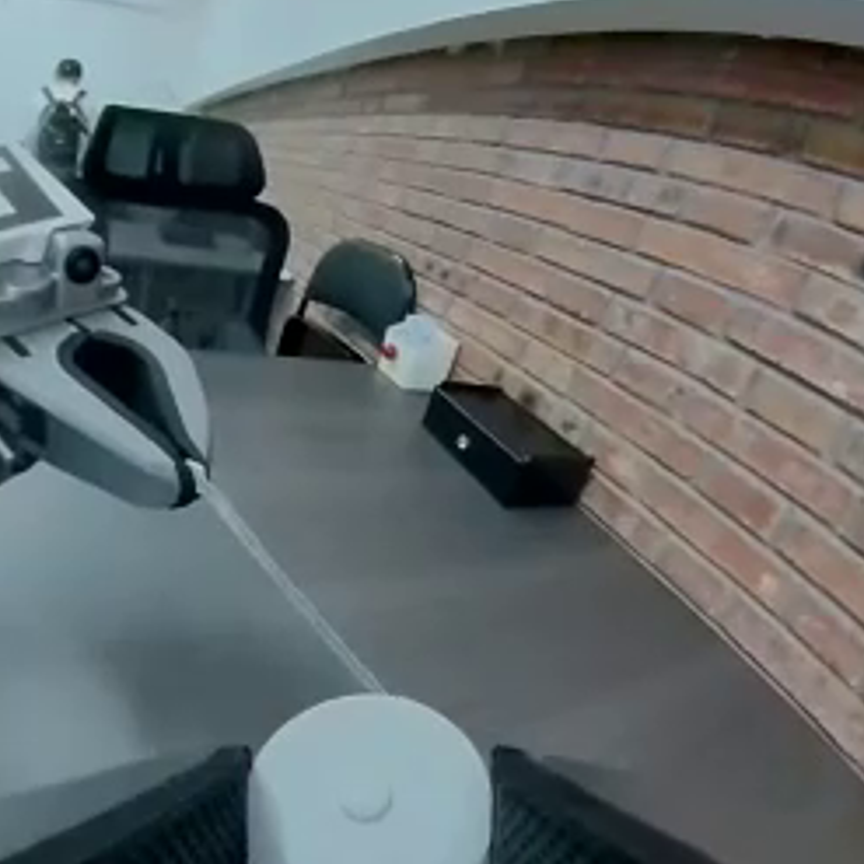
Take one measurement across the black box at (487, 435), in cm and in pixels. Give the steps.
Real size ≈ 26.0 cm
Endpoints: (435, 395), (571, 500)
Size in pixels = sqrt((571 - 435)^2 + (500 - 395)^2) = 172 px
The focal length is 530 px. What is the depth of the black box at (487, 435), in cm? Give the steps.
Distance = focal length * real size / size in pixels = 530 * 26.0 / 172 = 80.1 cm
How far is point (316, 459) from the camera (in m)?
0.690
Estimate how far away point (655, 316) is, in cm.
64.7
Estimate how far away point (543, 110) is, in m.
0.774
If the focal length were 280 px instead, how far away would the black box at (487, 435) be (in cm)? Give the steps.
Distance = focal length * real size / size in pixels = 280 * 26.0 / 172 = 42.3 cm
